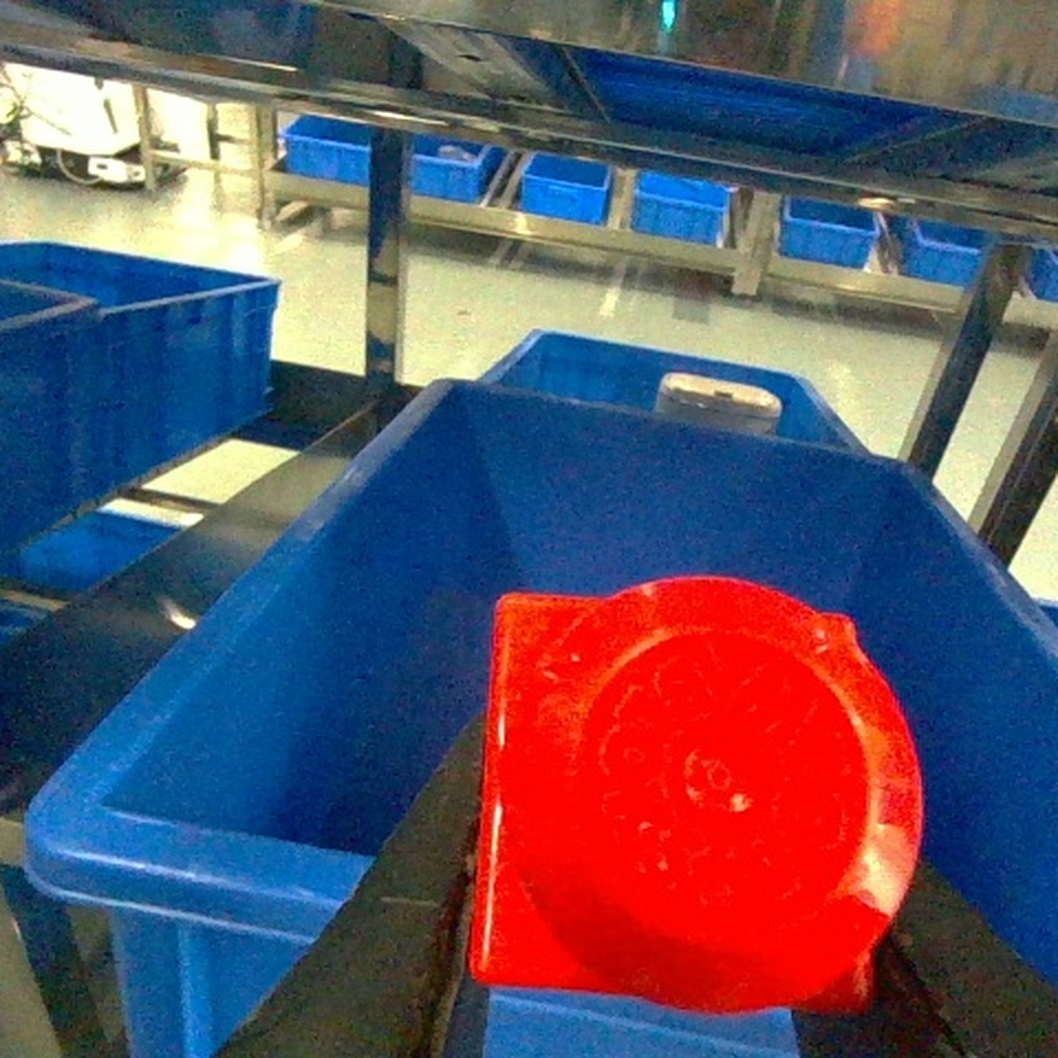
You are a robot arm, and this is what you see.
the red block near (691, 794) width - 33 millimetres
